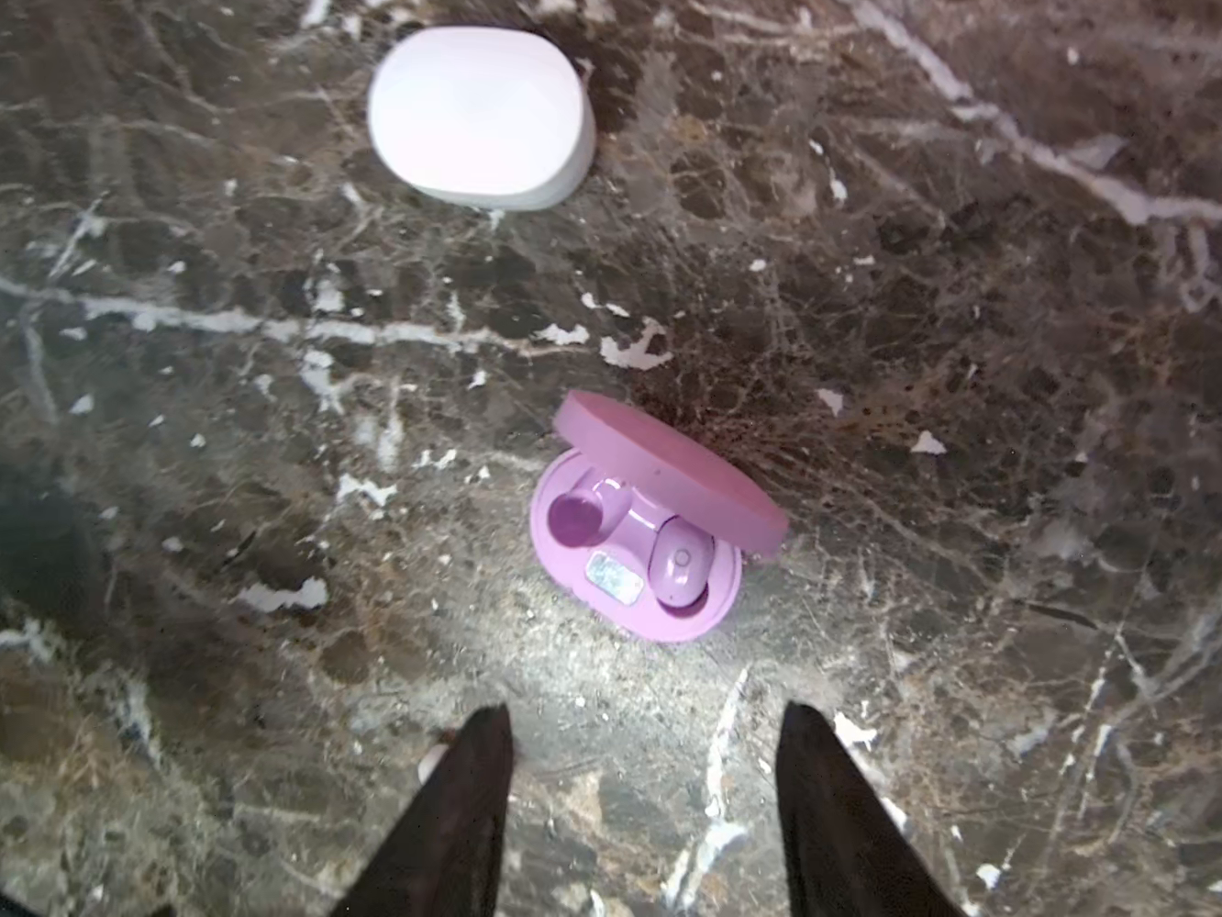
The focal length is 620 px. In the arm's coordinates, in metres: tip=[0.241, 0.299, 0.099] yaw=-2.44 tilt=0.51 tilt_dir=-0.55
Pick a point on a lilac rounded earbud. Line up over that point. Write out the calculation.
Lilac rounded earbud: at (679, 566)
Going straight down, the gripper lands at: (677, 602)
Error right in the picture: about 0.001 m
Error up in the picture: about 0.009 m
Picture right, in the arm's axes = (cos(yaw), sin(yaw)) = (cos(-2.44), sin(-2.44)) = (-0.764, -0.645)
Picture up, in the arm's axes = (-sin(yaw), cos(yaw)) = (0.645, -0.764)
Move = error right * picture right + error up * picture up = 0.001 * (-0.764, -0.645) + 0.009 * (0.645, -0.764) = (0.005, -0.008) m
Goal = tip + move = (0.241, 0.299) + (0.005, -0.008) = (0.246, 0.291) m
Distance to move = sqrt(0.005^2 + (-0.008)^2) = 0.009 m
Already lined up (within 0.02 m)? 0.009 < 0.02, so yes
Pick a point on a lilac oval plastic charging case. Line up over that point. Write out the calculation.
Lilac oval plastic charging case: at (618, 509)
Going straight down, the gripper lands at: (677, 602)
Error right in the picture: about -0.016 m
Error up in the picture: about 0.020 m
Picture right, in the arm's axes = (cos(yaw), sin(yaw)) = (cos(-2.44), sin(-2.44)) = (-0.764, -0.645)
Picture up, in the arm's axes = (-sin(yaw), cos(yaw)) = (0.645, -0.764)
Move = error right * picture right + error up * picture up = -0.016 * (-0.764, -0.645) + 0.020 * (0.645, -0.764) = (0.025, -0.005) m
Goal = tip + move = (0.241, 0.299) + (0.025, -0.005) = (0.266, 0.294) m
Distance to move = sqrt(0.025^2 + (-0.005)^2) = 0.025 m
Already lined up (within 0.02 m)? 0.025 >= 0.02, so no
